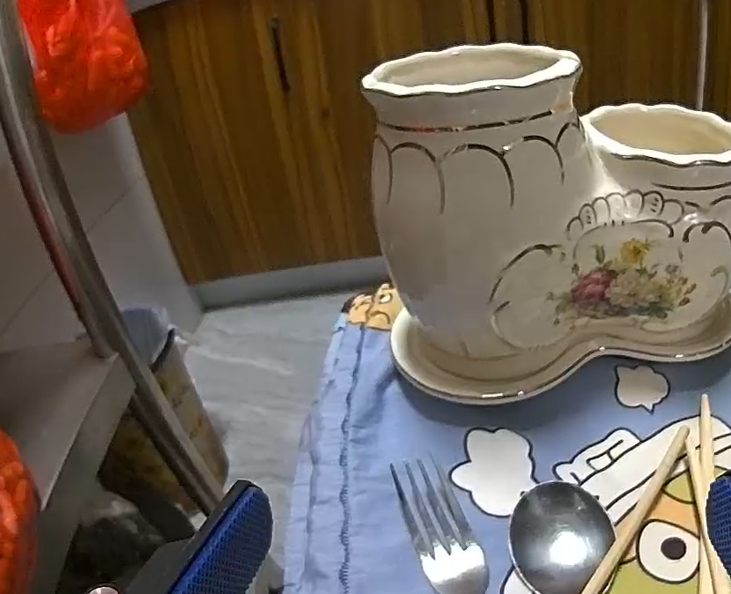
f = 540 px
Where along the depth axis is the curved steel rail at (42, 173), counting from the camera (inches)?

Approx. 14.3 in

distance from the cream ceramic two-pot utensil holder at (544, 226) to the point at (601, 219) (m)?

Approx. 0.030 m

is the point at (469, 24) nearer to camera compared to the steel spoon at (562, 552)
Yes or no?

No

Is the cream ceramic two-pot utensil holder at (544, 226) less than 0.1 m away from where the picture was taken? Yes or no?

No

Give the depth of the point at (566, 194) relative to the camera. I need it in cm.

Approx. 18.7 cm

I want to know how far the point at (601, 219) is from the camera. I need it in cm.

Approx. 19.7 cm

